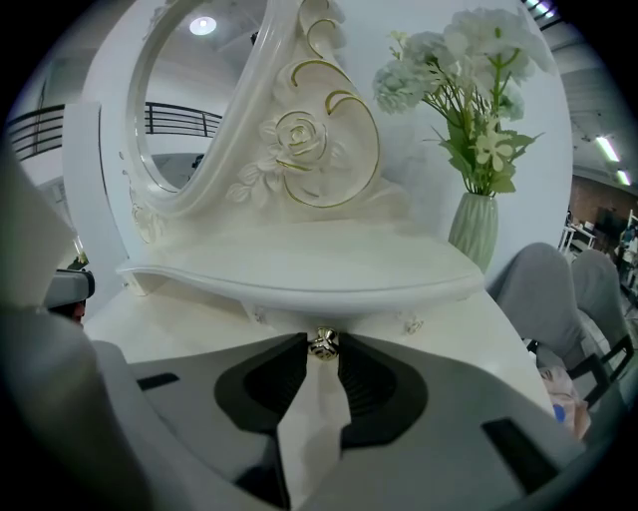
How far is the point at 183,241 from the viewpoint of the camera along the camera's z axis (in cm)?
25.6

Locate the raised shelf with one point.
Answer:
(298, 268)

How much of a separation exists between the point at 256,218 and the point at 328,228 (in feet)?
0.375

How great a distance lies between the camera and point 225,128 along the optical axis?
0.450ft

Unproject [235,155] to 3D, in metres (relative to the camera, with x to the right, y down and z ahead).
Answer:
(-0.110, -0.131, 0.158)

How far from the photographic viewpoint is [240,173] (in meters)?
0.176

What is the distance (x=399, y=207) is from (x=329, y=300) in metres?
0.139

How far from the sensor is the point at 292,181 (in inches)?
6.49

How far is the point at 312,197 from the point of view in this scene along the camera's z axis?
0.561 feet

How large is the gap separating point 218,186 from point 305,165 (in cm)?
13.9

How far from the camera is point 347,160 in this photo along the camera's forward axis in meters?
0.143

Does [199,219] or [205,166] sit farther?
[199,219]

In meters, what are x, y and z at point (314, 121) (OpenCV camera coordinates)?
(-0.007, -0.141, 0.126)

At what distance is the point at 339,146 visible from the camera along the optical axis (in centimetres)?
13.7

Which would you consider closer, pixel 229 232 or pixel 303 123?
pixel 303 123

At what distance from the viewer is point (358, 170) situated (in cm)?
14.6

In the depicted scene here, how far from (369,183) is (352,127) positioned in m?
0.062

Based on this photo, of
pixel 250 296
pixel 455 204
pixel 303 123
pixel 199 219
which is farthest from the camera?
pixel 199 219
